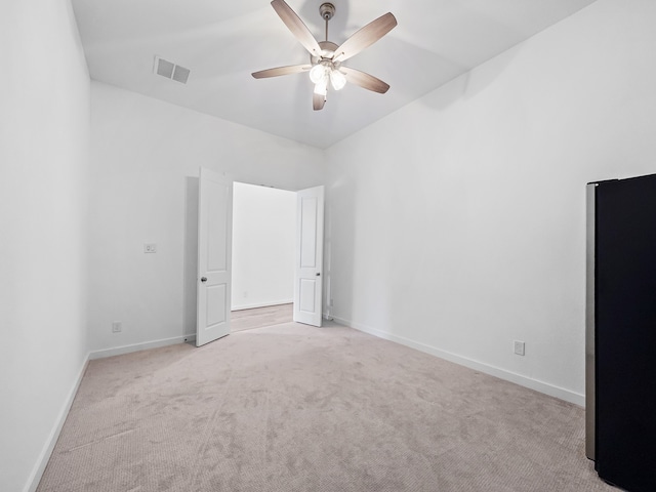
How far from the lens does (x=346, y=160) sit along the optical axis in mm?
4723

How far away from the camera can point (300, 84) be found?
10.8ft

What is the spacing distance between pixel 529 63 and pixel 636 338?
95.3 inches

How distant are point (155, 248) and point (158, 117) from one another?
64.9 inches

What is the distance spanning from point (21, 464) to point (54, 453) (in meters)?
0.50

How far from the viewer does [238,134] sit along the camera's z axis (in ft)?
14.0

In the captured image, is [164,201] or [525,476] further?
[164,201]

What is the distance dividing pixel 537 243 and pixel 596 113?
108cm

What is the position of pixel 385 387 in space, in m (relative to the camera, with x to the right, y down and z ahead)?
(0.52, 1.26, 2.54)

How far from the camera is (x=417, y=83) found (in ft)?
10.7

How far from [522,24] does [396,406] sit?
10.9 ft

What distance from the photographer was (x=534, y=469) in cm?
160

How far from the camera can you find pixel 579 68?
2307 millimetres

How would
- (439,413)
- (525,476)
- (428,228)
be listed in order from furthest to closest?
1. (428,228)
2. (439,413)
3. (525,476)

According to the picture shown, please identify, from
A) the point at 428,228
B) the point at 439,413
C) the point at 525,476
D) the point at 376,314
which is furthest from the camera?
the point at 376,314

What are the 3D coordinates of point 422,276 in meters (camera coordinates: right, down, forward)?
(1.16, 0.37, 3.48)

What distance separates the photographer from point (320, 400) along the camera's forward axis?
2.32 metres

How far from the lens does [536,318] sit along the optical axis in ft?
8.24

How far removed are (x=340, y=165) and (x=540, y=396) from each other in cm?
392

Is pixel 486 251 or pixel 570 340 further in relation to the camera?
pixel 486 251

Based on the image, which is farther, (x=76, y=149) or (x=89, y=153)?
(x=89, y=153)

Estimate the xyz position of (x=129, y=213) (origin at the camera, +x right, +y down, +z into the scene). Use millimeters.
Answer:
(-2360, -384, 3398)

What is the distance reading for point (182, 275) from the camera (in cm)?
376
